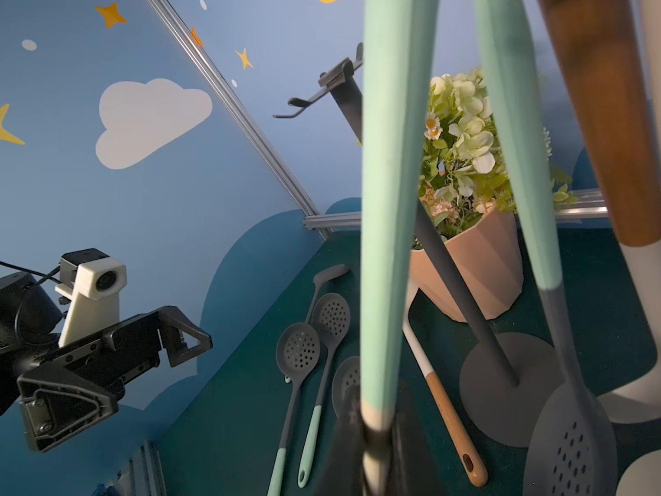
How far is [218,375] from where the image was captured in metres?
0.848

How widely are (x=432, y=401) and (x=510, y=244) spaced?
0.776 ft

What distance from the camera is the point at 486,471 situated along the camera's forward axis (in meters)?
0.315

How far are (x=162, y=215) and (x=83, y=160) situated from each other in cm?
18.8

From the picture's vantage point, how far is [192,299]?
0.867 meters

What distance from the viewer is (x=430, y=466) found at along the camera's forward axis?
63mm

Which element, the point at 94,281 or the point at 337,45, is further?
the point at 337,45

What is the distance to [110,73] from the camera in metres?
0.759

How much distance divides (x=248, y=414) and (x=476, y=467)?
48.3 cm

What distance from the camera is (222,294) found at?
0.907 m

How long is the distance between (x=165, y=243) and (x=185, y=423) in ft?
1.390

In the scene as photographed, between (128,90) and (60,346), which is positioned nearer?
(60,346)

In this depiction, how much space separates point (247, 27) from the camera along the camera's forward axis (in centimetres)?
66.3

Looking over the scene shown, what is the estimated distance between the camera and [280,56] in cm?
65.7

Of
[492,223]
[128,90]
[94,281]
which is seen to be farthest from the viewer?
[128,90]

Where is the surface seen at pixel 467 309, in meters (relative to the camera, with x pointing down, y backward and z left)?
(0.061, -0.298, -0.147)

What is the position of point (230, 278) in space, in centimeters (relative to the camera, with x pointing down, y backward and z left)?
(8.1, -91.7, 29.1)

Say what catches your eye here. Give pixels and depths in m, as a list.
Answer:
- handle (388, 173): 0.047 m
